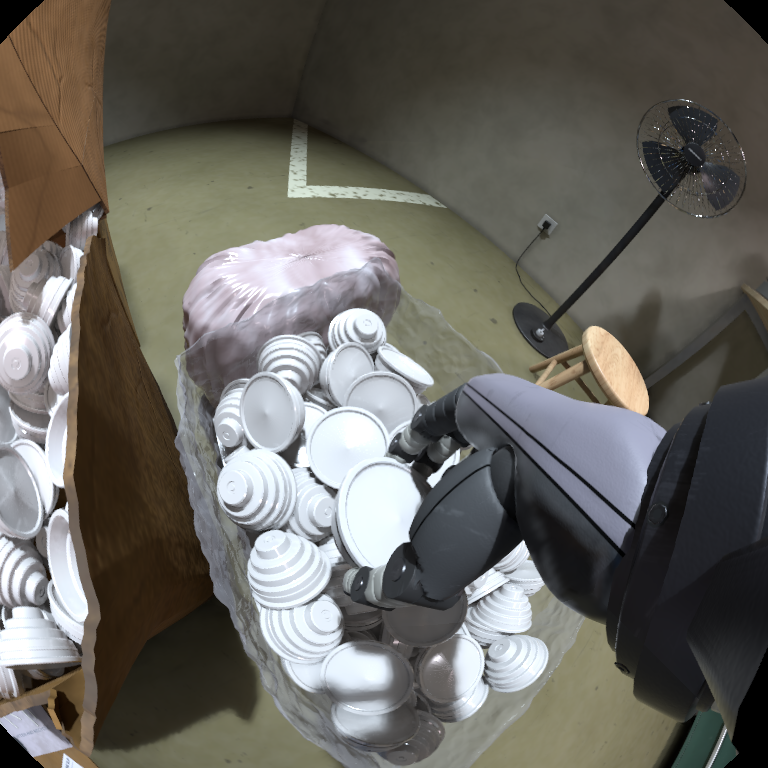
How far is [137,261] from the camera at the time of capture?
74.0 centimetres

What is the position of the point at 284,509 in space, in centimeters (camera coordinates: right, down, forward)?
(-7.9, 10.0, 22.4)

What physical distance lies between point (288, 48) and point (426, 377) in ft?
10.21

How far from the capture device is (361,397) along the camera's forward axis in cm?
30.0

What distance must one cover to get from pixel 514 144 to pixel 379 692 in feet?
6.29

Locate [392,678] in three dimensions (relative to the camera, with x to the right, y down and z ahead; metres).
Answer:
(0.007, 0.230, 0.163)

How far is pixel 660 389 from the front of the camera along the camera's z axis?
3.860ft

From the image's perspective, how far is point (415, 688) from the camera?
8.47 inches

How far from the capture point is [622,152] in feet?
2.66

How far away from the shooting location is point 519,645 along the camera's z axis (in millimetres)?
209

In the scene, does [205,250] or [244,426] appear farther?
[205,250]

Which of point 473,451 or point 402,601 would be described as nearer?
point 402,601

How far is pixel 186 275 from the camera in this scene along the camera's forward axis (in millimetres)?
777

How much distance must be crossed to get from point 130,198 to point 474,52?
6.290 ft

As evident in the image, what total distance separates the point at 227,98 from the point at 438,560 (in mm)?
3098

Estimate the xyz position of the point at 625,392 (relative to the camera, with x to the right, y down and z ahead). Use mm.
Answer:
(604, 21, 609)

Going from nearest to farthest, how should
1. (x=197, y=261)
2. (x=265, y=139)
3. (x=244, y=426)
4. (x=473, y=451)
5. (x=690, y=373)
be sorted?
(x=473, y=451) → (x=244, y=426) → (x=197, y=261) → (x=690, y=373) → (x=265, y=139)

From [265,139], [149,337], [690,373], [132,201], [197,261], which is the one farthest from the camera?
[265,139]

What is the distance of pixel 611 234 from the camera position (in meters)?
1.07

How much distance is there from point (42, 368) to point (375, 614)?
0.37m

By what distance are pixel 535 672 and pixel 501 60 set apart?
214.5cm

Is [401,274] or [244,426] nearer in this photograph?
[244,426]

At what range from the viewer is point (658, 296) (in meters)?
1.02
